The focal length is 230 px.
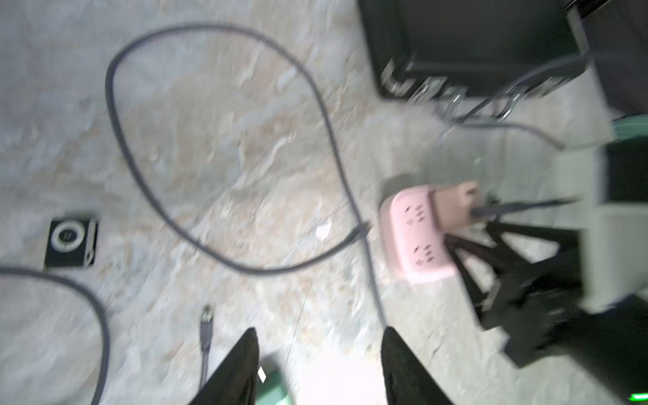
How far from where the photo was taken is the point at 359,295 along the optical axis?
0.840 ft

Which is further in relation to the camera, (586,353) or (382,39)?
(382,39)

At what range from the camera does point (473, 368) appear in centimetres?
27.2

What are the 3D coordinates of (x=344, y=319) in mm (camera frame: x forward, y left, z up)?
(248, -27, -115)

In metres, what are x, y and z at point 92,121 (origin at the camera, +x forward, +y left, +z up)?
(0.227, 0.228, 0.081)

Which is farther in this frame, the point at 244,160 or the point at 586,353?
the point at 244,160

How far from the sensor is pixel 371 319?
25.5 centimetres

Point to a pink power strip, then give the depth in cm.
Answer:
(413, 235), 24.8 cm

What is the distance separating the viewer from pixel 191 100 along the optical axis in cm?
25.1

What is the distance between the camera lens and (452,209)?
0.228 metres

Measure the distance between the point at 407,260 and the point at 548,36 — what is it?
1.123ft

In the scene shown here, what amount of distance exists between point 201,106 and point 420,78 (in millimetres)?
249

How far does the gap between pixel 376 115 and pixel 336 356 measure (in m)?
0.273

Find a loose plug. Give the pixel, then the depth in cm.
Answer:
(206,317), 21.8 cm

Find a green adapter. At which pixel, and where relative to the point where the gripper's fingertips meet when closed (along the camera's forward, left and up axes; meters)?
(273, 387), offset (0.108, 0.041, -0.101)

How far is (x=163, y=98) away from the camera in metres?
0.245

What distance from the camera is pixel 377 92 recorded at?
30.5 centimetres

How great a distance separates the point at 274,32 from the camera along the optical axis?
0.287m

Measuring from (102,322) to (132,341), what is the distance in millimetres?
30

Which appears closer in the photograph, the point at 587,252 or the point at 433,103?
the point at 587,252
